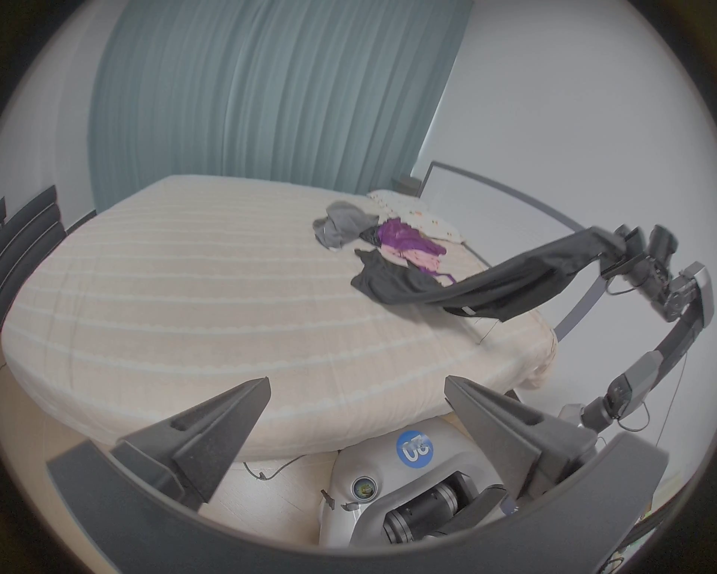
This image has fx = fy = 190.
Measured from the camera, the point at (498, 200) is 34.8 inches away.
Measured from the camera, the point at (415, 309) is 19.7 inches away.
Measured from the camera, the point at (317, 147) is 53.9 inches away.
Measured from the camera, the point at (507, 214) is 32.9 inches away.
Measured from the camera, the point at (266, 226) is 24.7 inches away.
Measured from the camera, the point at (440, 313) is 20.5 inches away.
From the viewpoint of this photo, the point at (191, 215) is 21.9 inches away.
